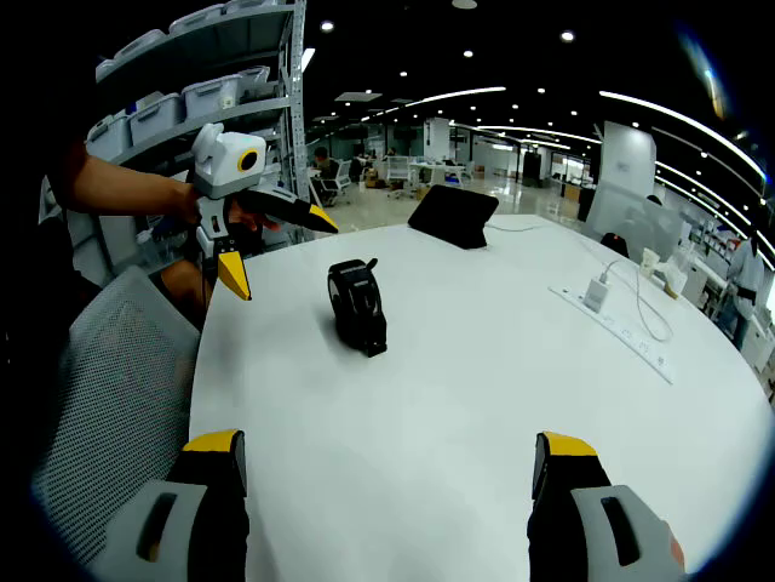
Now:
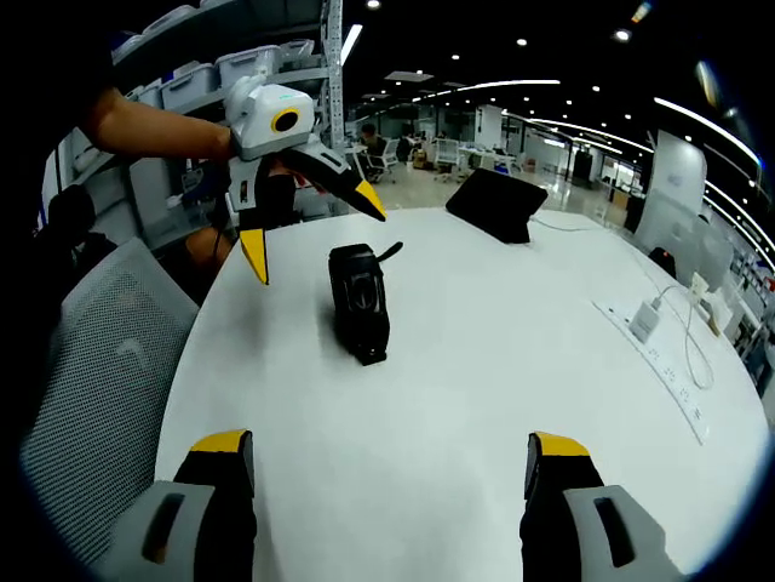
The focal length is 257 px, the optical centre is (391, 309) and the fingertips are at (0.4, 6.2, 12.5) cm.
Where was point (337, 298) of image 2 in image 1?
[337, 306]
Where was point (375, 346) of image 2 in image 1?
[377, 340]
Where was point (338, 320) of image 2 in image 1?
[339, 325]
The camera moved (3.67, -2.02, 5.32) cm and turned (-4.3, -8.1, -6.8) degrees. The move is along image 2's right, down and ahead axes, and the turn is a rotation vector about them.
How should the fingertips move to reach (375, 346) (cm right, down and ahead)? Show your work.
Match in image 1: (377, 340)
Lens distortion: small
With the camera's turn undone = (377, 340) rotated by (4.3, 8.1, 6.8) degrees = (411, 321)
Shift in x = 411 - 375 = 36 px
Pixels from centre = 411 - 391 = 20 px
Depth = (focal length * move right - pixels from centre * move ahead) / shift = (257 * 3.67 - 20 * 5.32) / 36 = (943.19 - 106.4) / 36 = 836.79 / 36 = 23.2 cm
Right of the camera = (x - centre x) * depth / focal length = (375 - 391) * 23.2 / 257 = -1.4 cm
Down from the camera = (y - centre y) * depth / focal length = (346 - 309) * 23.2 / 257 = 3.3 cm
Offset = (right, down, depth) - fingertips = (-1.4, 3.3, 23.2) - (0.4, 6.2, 12.5) = (-1.8, -2.9, 10.7) cm
Would the fingertips close on that exact spot? no
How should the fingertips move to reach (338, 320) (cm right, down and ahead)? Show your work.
Match in image 1: (339, 325)
Lens distortion: small
With the camera's turn undone = (339, 325) rotated by (4.3, 8.1, 6.8) degrees = (376, 302)
Shift in x = 376 - 338 = 38 px
Pixels from centre = 376 - 391 = -15 px
Depth = (focal length * move right - pixels from centre * move ahead) / shift = (257 * 3.67 - (-15) * 5.32) / 38 = (943.19 - (-79.8)) / 38 = 1022.99 / 38 = 26.9 cm
Right of the camera = (x - centre x) * depth / focal length = (338 - 391) * 26.9 / 257 = -5.5 cm
Down from the camera = (y - centre y) * depth / focal length = (320 - 309) * 26.9 / 257 = 1.2 cm
Offset = (right, down, depth) - fingertips = (-5.5, 1.2, 26.9) - (0.4, 6.2, 12.5) = (-5.9, -5.0, 14.4) cm
Would the fingertips close on that exact spot? no
